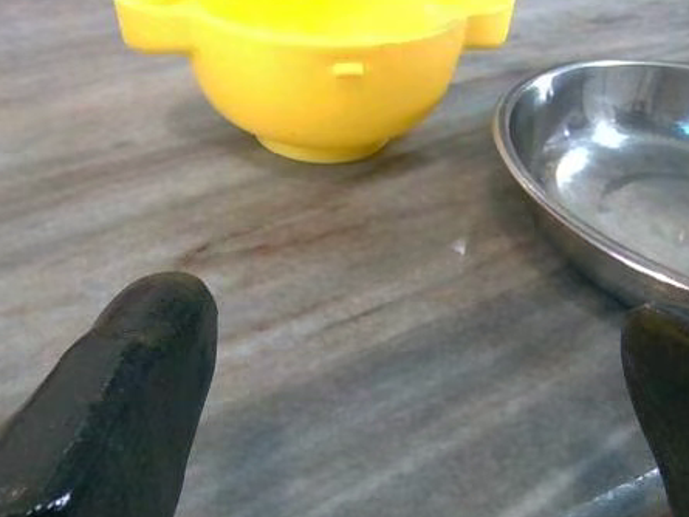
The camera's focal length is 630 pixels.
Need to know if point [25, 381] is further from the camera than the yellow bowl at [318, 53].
nope
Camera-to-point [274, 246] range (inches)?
8 inches
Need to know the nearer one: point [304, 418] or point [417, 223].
point [304, 418]
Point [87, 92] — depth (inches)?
11 inches
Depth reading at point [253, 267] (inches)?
8 inches
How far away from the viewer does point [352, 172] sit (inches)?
9 inches
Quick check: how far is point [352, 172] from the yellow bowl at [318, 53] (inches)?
2 inches
